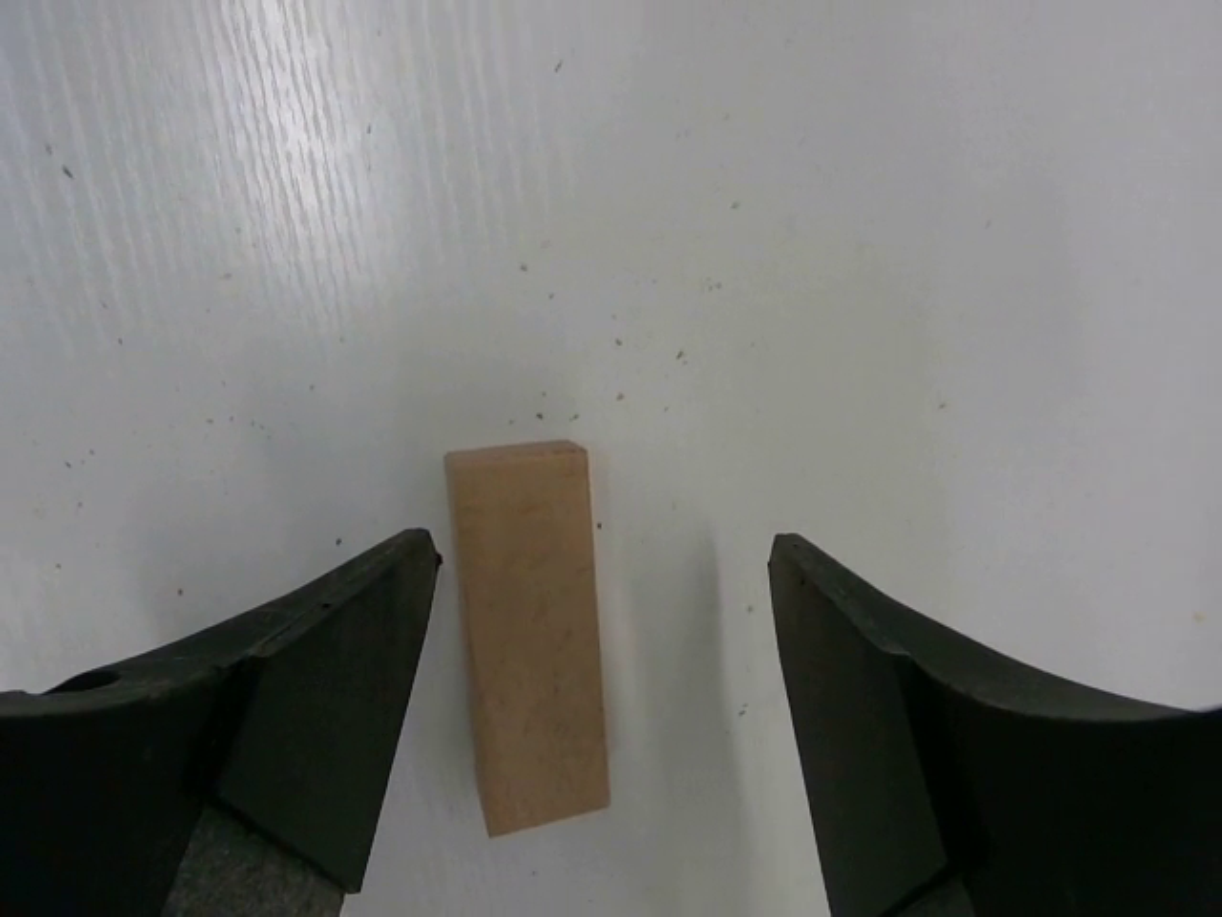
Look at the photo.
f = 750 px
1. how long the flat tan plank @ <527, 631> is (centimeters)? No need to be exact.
I'd put the flat tan plank @ <527, 631> at 9 centimeters.
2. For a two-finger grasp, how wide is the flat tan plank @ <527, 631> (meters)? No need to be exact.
Approximately 0.03 meters.
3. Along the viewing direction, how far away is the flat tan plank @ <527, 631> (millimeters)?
Estimated at 165 millimeters.
